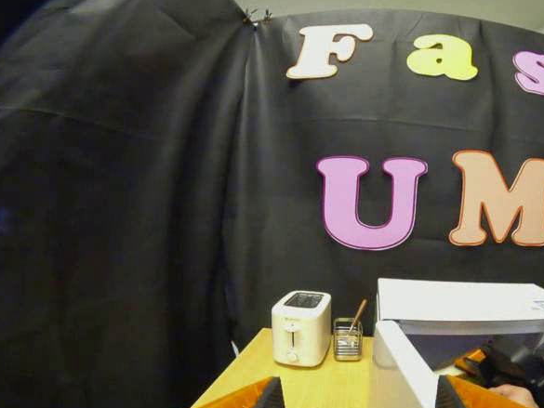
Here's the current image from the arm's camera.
Q: How far does the camera sit from pixel <220, 177>? (in cm) Write numbers in words.
A: ninety centimetres
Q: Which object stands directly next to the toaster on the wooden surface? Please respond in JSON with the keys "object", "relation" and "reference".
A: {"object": "small wire holder", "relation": "next to", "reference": "toaster"}
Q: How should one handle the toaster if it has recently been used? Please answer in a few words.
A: Let it cool before grasping it.
Q: What depth does the camera see the toaster near <299, 329> at? (in cm) Write numbers in words.
A: fifty-nine centimetres
Q: Looking at this photo, would you say the spot near <473, 313> is nearer to the camera than the small holder near <347, 343>?
A: yes
Q: How far is pixel <437, 285> from me, looking through this camera? (in cm) Write numbers in words.
A: fifty-two centimetres
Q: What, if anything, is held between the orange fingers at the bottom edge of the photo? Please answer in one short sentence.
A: The gripper does not appear to be holding anything.
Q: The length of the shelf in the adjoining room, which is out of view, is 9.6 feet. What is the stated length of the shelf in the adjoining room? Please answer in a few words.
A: 9.6 feet
